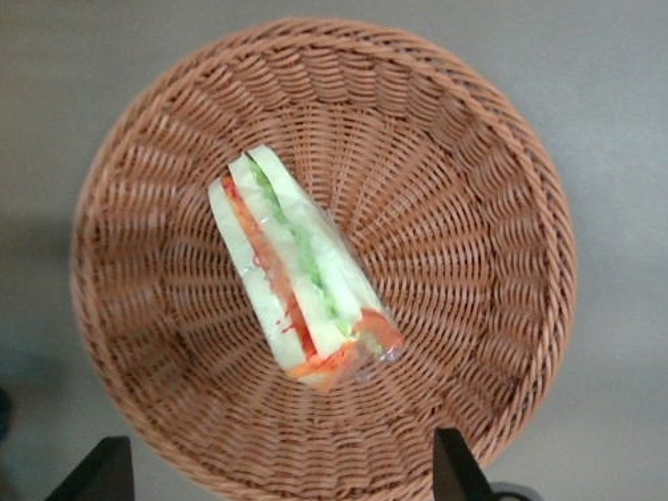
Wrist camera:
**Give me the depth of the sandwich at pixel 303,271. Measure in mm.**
Approx. 246 millimeters.

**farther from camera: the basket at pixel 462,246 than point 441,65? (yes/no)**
Yes.

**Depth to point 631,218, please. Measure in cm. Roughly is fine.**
Approx. 33 centimeters.

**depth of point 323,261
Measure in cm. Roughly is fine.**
Approx. 25 centimeters.

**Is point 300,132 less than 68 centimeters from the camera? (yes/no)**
Yes.

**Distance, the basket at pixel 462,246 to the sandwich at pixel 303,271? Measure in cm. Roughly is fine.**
Approx. 13 centimeters.

